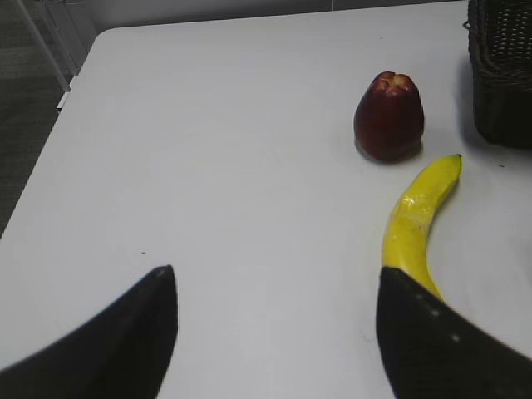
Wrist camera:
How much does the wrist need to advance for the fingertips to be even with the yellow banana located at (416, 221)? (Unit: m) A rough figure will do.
~0.22 m

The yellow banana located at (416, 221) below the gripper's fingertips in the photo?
no

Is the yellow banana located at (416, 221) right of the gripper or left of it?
right

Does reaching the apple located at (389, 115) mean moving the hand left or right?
right

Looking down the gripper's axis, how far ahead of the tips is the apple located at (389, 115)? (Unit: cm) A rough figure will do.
~30 cm

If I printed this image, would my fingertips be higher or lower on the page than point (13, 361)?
higher

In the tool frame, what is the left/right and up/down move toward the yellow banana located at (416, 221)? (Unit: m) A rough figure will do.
right 0.12 m and down 0.08 m

